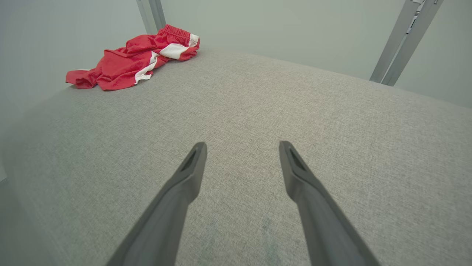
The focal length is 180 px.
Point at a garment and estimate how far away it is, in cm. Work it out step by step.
Pixel: (129, 62)
Endpoints: (75, 87), (195, 35)
Span in pixels = √((195 - 75)² + (87 - 35)²) = 131 px
Real span ≈ 27.2 cm
Distance = focal length × real span / span in pixels = 180 × 27.2 / 131 = 37.4 cm
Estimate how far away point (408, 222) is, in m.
0.150
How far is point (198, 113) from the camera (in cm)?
26.8
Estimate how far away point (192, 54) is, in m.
0.422
